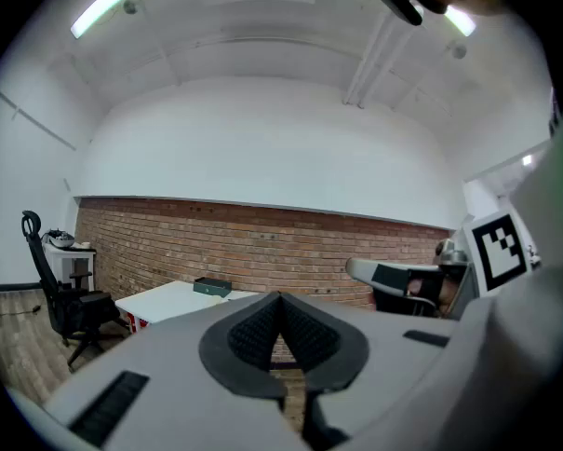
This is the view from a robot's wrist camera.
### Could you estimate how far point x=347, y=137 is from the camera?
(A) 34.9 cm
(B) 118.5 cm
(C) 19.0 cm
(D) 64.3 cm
(B)

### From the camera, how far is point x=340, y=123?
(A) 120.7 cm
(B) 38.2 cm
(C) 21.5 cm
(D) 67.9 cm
(A)

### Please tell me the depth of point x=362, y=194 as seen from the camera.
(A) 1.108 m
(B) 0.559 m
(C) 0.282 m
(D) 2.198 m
(A)

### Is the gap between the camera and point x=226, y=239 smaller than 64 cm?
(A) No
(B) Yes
(A)

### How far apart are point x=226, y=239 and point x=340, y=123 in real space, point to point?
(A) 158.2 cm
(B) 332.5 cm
(A)

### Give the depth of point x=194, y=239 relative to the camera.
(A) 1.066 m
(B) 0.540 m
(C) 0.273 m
(A)

